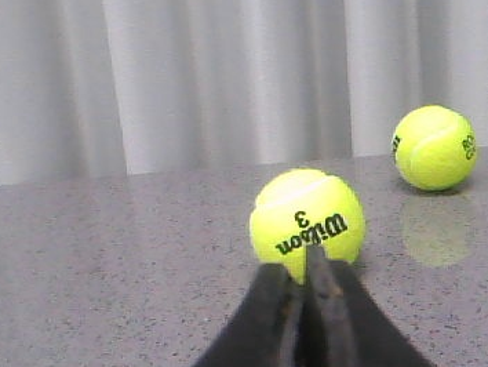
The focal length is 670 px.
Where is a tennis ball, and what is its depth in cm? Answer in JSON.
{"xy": [306, 206], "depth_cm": 37.4}
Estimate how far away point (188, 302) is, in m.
0.391
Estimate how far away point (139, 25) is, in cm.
64.9
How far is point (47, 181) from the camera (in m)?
0.684
